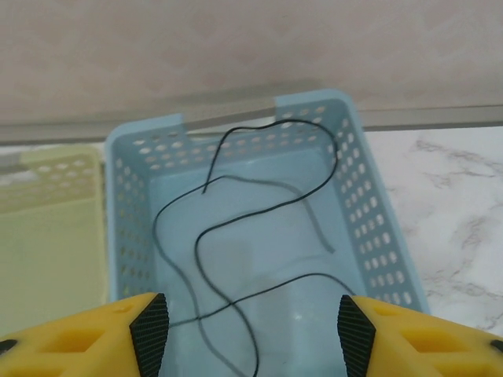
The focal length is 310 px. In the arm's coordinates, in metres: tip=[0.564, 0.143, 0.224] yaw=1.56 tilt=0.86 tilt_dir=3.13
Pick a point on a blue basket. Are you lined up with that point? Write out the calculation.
Blue basket: at (126, 204)
Where the gripper would land if lowered vertically: (254, 318)
Offset right in the picture: about -0.107 m
Offset up in the picture: about 0.087 m
Picture right, in the arm's axes = (cos(yaw), sin(yaw)) = (cos(1.56), sin(1.56)) = (0.011, 1.000)
Picture up, in the arm's axes = (-sin(yaw), cos(yaw)) = (-1.000, 0.011)
Move = offset right * picture right + offset up * picture up = -0.107 * (0.011, 1.000) + 0.087 * (-1.000, 0.011) = (-0.088, -0.106) m
Target = tip + move = (0.564, 0.143) + (-0.088, -0.106) = (0.476, 0.037) m
Length of the move = sqrt((-0.088)^2 + (-0.106)^2) = 0.138 m
Lined up (within 0.02 m)? 0.138 >= 0.02, so no
